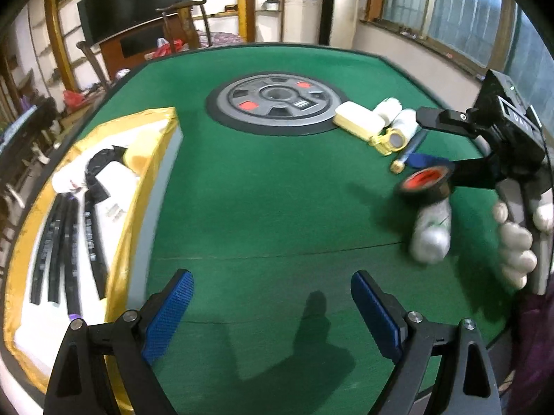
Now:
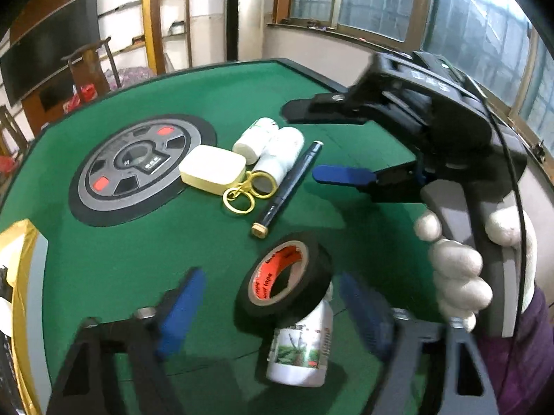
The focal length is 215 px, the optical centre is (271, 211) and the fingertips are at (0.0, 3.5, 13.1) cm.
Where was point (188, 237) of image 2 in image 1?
[345, 158]
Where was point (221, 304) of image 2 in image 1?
[373, 206]
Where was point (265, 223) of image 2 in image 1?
[401, 162]
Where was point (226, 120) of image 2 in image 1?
[353, 91]
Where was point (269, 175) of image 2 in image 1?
[402, 135]
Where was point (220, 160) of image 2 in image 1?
[367, 115]
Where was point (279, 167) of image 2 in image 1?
[406, 133]
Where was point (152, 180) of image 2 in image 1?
[304, 115]
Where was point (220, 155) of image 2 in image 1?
[367, 113]
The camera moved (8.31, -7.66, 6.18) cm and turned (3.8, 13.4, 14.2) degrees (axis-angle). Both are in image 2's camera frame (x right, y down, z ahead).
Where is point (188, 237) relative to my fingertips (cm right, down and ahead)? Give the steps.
Same point in image 1: (345, 158)
Lens distortion: too large to triangulate
Depth ≈ 17.3 cm
Right of the camera ≈ -7.1 cm
Down from the camera ≈ 2.2 cm
Offset = (right, down, depth) - fingertips = (-7.1, 2.2, 17.3) - (0.0, 3.5, 13.1) = (-7.1, -1.3, 4.2) cm
If I closed now, would that point be between the fingertips? no
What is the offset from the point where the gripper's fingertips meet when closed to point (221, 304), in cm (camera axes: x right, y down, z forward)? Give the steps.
Same point in image 1: (373, 206)
Lens distortion: too large to triangulate
Depth ≈ 14.1 cm
Right of the camera ≈ -3.6 cm
Down from the camera ≈ 6.7 cm
Offset = (right, down, depth) - fingertips = (-3.6, 6.7, 14.1) - (0.0, 3.5, 13.1) = (-3.6, 3.2, 1.0) cm
If I closed now, would that point be between the fingertips? no
